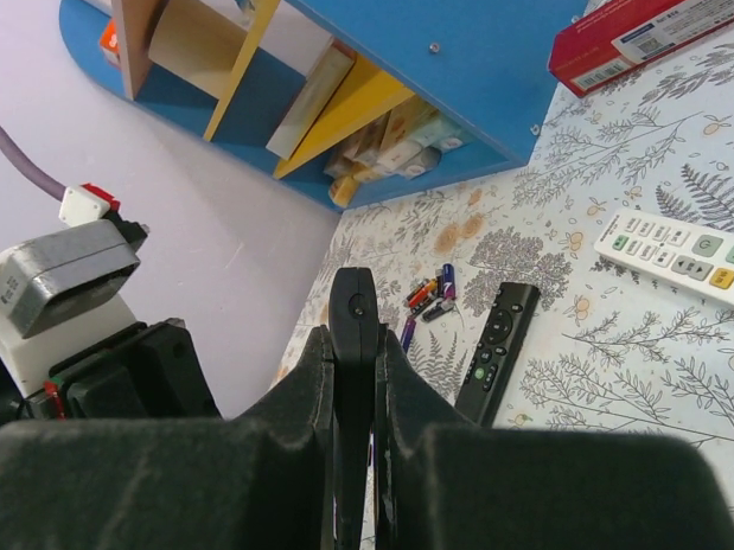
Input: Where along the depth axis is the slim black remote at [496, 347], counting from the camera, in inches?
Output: The distance from the camera to the slim black remote at [496, 347] comes out to 14.3 in.
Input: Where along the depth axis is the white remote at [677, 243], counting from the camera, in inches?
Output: The distance from the camera to the white remote at [677, 243] comes out to 10.5 in.
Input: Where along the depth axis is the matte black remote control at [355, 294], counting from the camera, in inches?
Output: The distance from the camera to the matte black remote control at [355, 294] comes out to 5.1 in.
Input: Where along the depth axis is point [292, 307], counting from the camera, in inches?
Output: The distance from the camera to point [292, 307] comes out to 34.4 in.
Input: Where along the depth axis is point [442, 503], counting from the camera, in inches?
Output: The distance from the camera to point [442, 503] comes out to 1.5 in.
